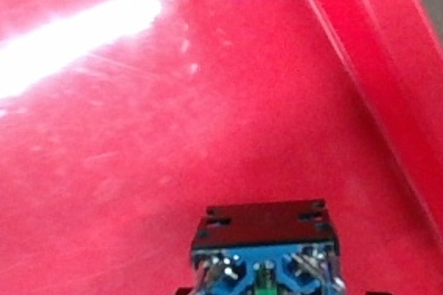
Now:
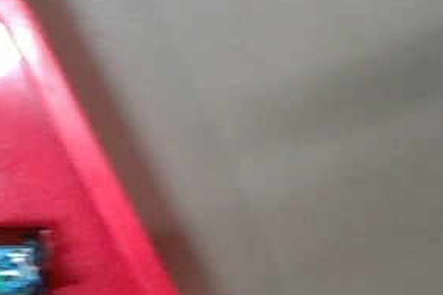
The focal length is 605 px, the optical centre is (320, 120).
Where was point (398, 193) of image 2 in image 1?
out of view
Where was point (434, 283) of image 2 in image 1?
out of view
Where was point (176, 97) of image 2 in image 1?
out of view
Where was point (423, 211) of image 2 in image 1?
out of view
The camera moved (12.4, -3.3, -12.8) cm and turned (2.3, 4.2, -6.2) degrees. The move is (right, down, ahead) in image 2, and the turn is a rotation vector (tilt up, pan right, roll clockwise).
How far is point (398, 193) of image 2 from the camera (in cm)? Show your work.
Match in image 1: out of view, so can't triangulate
Depth by eye ≈ 34.5 cm
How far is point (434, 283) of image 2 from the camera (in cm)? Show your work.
Match in image 1: out of view, so can't triangulate
Depth by eye ≈ 36.1 cm
